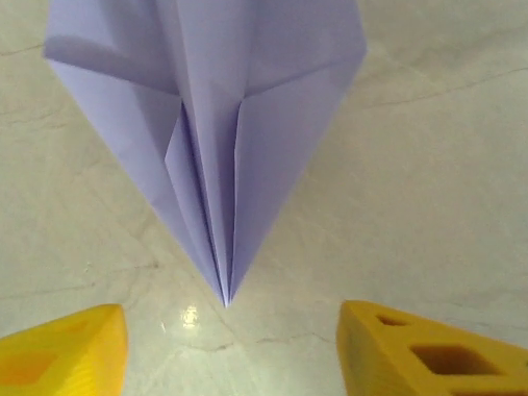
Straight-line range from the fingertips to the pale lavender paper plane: 116 mm.
